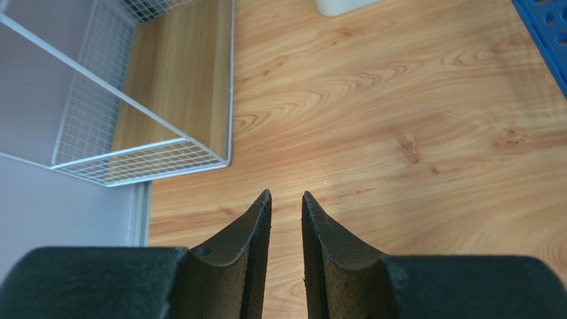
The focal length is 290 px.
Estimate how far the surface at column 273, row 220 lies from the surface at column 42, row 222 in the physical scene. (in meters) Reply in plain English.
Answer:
The direct distance between the surface at column 42, row 222 and the surface at column 273, row 220 works out to 0.257m.
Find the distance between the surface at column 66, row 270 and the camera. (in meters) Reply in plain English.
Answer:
The camera is separated from the surface at column 66, row 270 by 0.032m.
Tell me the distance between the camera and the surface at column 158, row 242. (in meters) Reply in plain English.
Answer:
The surface at column 158, row 242 has a depth from the camera of 0.347m.
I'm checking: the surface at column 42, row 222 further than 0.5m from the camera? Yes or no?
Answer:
no
